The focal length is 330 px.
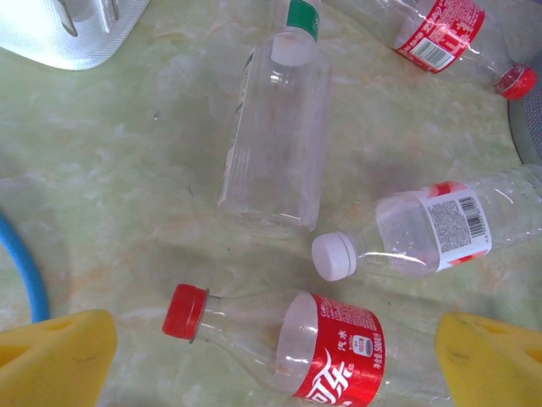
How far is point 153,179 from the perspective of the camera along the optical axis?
0.24 m

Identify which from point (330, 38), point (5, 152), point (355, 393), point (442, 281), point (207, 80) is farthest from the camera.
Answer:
point (330, 38)

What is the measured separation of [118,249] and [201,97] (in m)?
0.13

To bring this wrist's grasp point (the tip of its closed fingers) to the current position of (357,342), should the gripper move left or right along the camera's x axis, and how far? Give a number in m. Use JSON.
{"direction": "right", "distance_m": 0.049}

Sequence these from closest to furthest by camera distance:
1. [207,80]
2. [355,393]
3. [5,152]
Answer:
[355,393] < [5,152] < [207,80]

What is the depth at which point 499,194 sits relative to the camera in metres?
0.25

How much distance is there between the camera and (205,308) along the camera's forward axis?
0.624ft

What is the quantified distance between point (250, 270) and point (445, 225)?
139mm

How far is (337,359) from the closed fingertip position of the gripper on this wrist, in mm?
113

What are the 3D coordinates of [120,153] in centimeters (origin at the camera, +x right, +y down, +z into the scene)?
(-10.7, -3.6, 23.6)

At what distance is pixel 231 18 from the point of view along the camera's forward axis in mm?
285

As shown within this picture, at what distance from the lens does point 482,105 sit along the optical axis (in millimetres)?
347

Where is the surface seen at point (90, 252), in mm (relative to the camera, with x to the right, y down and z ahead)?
(-119, 32, 217)

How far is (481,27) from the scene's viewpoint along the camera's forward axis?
28.1 centimetres

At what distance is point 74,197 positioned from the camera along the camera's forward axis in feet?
0.73

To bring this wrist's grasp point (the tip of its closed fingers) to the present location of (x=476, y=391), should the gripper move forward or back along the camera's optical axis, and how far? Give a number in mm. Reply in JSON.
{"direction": "back", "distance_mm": 19}

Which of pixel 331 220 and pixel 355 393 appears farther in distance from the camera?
pixel 331 220

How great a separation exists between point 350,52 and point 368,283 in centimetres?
21.3

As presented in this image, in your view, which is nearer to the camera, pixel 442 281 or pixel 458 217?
pixel 458 217

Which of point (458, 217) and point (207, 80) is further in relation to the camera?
point (207, 80)

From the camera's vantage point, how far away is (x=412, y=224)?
22.5cm

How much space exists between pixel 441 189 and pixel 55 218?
10.49 inches

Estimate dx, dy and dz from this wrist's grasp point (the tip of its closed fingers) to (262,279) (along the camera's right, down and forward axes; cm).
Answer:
(-0.8, 2.6, 14.9)

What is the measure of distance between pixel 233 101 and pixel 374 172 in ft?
0.45

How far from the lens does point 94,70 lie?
24.3 cm

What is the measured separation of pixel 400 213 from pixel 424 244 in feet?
0.09

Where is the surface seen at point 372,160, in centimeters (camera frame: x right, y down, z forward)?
(8.9, -3.8, 29.4)
